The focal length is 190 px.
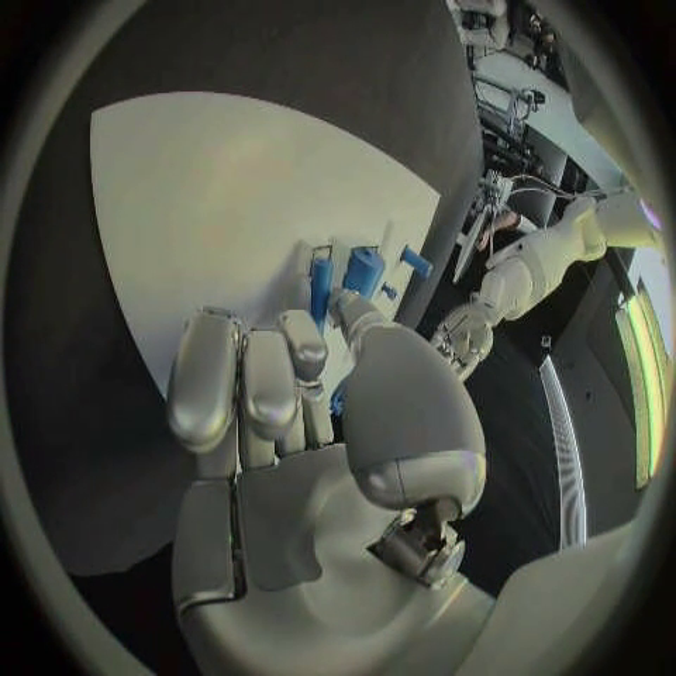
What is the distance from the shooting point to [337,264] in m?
0.146

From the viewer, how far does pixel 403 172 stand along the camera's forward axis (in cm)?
16.8

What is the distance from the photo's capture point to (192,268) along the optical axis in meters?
0.081

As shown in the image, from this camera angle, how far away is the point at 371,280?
0.501ft

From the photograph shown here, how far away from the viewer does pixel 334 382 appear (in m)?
0.315

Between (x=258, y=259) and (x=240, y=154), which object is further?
(x=258, y=259)

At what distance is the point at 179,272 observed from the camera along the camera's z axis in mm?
76

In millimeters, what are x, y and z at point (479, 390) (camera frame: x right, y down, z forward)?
(1050, 312, 1104)

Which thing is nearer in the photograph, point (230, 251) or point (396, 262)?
point (230, 251)

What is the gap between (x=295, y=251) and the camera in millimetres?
127

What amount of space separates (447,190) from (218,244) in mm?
384

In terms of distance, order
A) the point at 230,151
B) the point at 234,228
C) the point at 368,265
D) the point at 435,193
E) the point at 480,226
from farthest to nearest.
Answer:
the point at 480,226 > the point at 435,193 > the point at 368,265 > the point at 234,228 > the point at 230,151

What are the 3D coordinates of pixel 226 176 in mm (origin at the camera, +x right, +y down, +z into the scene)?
(-54, -64, 72)

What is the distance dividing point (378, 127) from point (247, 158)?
0.371 feet

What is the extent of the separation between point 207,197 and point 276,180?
0.040 metres

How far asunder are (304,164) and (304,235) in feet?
0.133

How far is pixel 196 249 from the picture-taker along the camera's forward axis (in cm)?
7.8

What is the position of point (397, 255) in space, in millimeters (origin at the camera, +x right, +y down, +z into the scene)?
(89, -91, 245)

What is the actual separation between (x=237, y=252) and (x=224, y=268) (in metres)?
0.010

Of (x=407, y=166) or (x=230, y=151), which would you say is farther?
(x=407, y=166)

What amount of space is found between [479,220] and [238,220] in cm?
171.2

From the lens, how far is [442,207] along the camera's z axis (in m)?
0.304

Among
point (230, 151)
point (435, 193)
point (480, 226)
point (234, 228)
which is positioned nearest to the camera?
point (230, 151)
